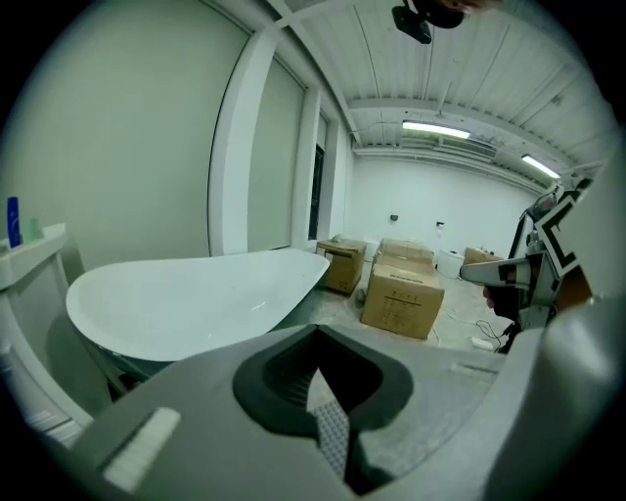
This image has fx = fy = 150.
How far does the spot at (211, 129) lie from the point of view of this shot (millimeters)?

681

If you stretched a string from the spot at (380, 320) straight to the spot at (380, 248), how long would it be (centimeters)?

64.8

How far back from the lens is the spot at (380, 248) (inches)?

51.8

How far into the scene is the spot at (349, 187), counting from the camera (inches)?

109.8

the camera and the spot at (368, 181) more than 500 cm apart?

No.

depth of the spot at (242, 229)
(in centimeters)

93.9

